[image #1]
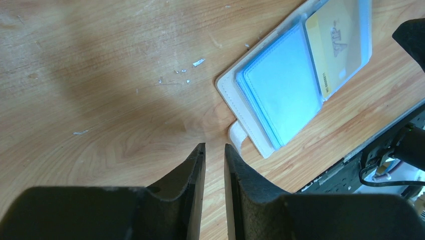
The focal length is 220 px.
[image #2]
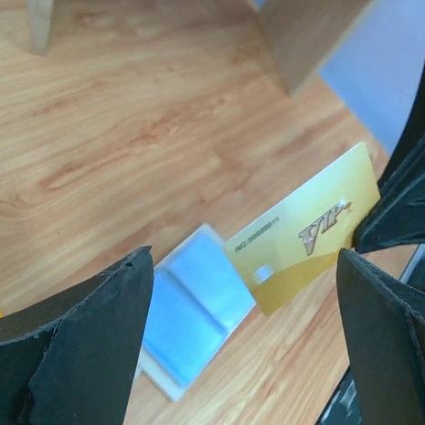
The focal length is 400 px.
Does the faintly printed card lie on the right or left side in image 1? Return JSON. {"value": "right"}
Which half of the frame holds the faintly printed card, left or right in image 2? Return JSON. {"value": "right"}
